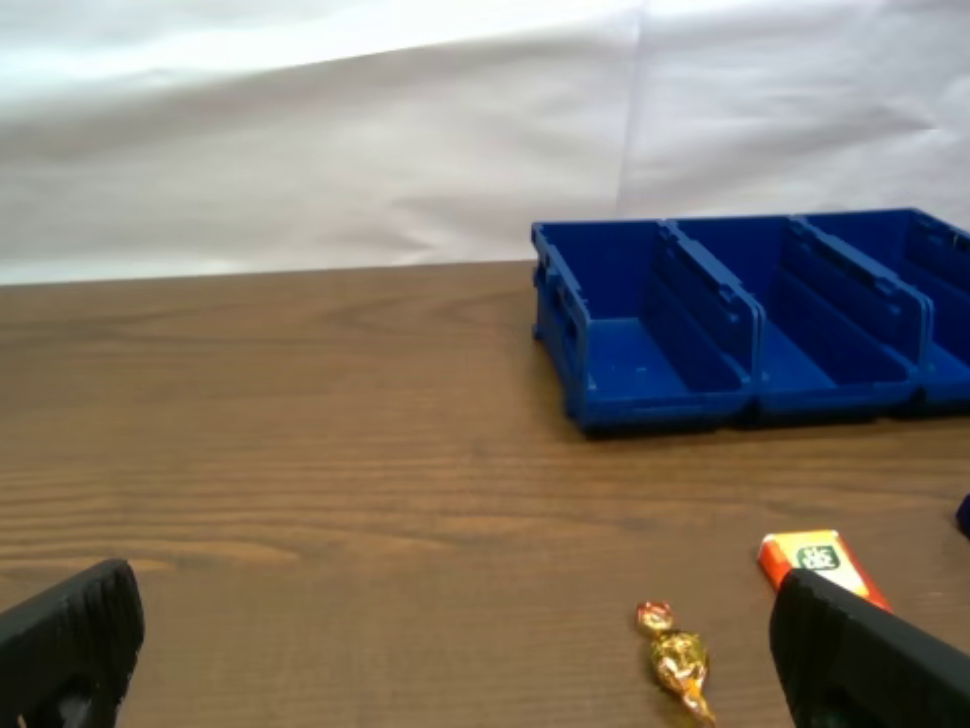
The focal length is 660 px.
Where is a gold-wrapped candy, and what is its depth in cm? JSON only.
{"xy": [680, 656], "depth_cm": 25.7}
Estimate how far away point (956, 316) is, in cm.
44.1
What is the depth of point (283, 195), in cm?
57.6
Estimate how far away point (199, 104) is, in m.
0.538
